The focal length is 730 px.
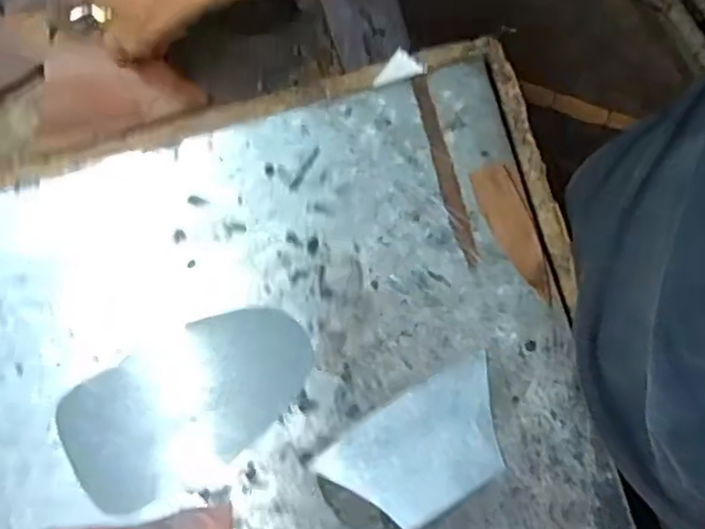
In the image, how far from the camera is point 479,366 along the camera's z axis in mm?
462

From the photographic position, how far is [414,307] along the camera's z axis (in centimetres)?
47.7

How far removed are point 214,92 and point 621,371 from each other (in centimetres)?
36.5

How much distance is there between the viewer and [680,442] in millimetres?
329

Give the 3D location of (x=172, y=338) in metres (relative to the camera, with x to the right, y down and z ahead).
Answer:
(-0.118, 0.050, 0.488)

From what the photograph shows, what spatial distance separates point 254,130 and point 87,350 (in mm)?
187

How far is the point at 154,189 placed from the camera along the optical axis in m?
0.517

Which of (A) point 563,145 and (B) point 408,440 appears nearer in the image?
(B) point 408,440

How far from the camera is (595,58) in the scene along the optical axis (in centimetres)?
148.2

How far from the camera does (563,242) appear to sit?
0.488m

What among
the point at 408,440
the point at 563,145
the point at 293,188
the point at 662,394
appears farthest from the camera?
the point at 563,145

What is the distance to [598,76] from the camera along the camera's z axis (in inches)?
58.55

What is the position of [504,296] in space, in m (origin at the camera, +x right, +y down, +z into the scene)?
(0.100, 0.021, 0.471)

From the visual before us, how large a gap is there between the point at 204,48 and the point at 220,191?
125 mm

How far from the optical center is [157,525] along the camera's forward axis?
45.4 centimetres

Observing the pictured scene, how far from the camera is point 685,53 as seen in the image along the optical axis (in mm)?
1486

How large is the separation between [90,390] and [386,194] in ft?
0.766

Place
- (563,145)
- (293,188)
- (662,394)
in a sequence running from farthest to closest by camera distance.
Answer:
1. (563,145)
2. (293,188)
3. (662,394)

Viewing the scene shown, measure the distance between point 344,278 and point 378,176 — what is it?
0.075 meters

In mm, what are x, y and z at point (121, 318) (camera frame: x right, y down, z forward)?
(-152, 36, 495)

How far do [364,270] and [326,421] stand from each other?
0.336 feet

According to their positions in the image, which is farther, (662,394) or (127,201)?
(127,201)

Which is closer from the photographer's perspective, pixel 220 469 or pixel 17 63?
pixel 220 469
